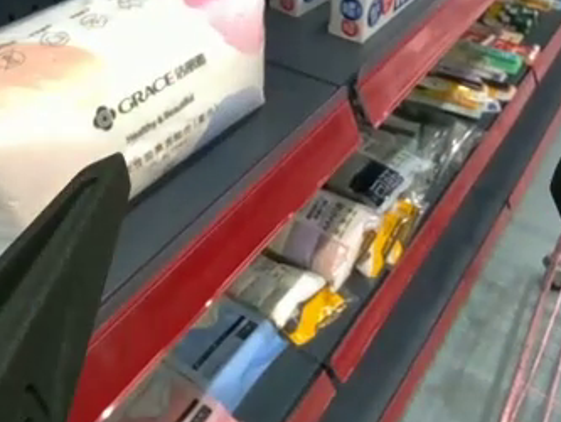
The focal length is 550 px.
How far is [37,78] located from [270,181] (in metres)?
0.152

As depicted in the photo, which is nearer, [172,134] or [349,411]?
[172,134]

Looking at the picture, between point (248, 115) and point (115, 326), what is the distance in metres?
0.181

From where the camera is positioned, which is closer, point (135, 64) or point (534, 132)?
point (135, 64)

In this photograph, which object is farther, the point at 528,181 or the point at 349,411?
the point at 528,181

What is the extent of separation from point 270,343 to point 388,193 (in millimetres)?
274

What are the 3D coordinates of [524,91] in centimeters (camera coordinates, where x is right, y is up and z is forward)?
(52.2, 25.4, 116.4)

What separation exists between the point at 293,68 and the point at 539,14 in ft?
3.817

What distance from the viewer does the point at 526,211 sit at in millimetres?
1578

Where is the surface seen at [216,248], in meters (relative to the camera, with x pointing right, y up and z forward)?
(-0.038, -0.022, 0.334)

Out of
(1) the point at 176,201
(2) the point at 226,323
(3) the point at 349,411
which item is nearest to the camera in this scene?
(1) the point at 176,201

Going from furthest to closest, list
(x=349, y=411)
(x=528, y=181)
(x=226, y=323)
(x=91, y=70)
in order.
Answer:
(x=528, y=181)
(x=349, y=411)
(x=226, y=323)
(x=91, y=70)

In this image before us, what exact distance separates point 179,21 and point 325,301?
0.543m

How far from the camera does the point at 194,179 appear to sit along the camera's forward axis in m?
0.356

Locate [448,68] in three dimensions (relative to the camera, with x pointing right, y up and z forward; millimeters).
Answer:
(368, 311, 1195)

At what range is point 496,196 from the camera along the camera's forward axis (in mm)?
1444

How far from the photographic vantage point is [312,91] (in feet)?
1.374

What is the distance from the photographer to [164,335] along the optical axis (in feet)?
1.025

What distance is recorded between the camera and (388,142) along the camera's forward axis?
0.911m

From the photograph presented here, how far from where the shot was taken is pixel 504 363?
4.173 ft

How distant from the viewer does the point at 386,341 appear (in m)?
1.167

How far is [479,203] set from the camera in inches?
56.15

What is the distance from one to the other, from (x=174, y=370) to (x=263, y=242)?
1.258ft
